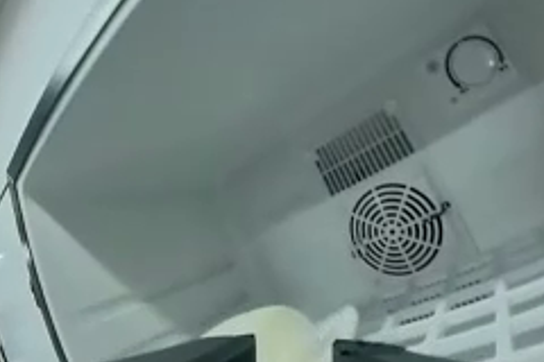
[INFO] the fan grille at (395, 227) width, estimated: 80 mm
